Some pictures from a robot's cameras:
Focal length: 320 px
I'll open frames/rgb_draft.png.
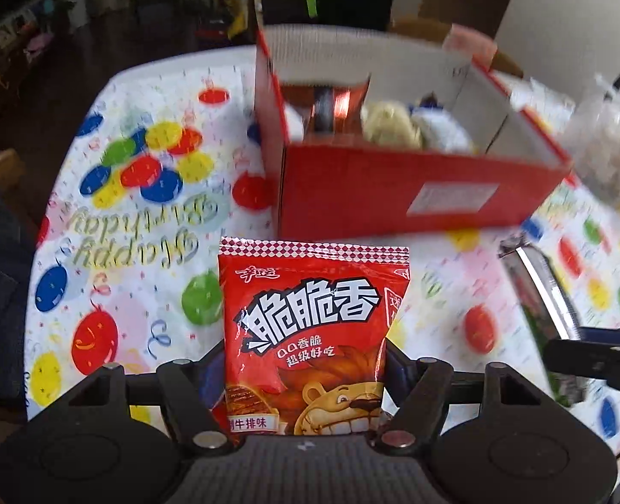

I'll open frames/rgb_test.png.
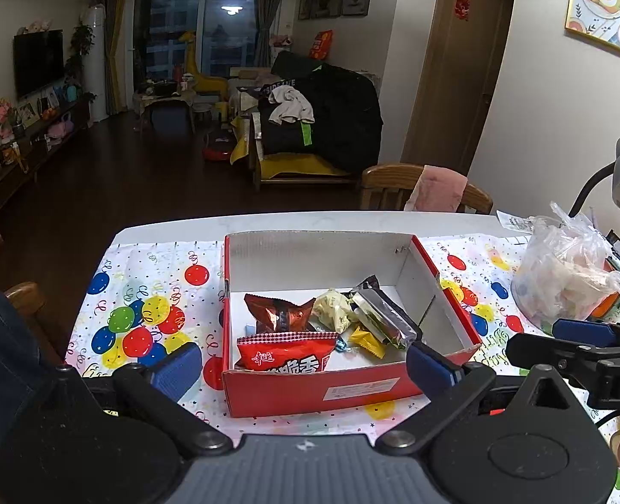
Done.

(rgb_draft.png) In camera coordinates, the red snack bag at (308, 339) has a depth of 13.0 cm.
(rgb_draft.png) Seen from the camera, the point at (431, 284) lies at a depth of 26.0 cm.
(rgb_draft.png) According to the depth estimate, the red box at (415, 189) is 22.1 cm from the camera.
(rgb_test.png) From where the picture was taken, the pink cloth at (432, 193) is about 95.0 cm away.
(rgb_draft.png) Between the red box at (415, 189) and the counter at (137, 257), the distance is 22.6 cm.
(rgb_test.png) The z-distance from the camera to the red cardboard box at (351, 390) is 31.3 cm.
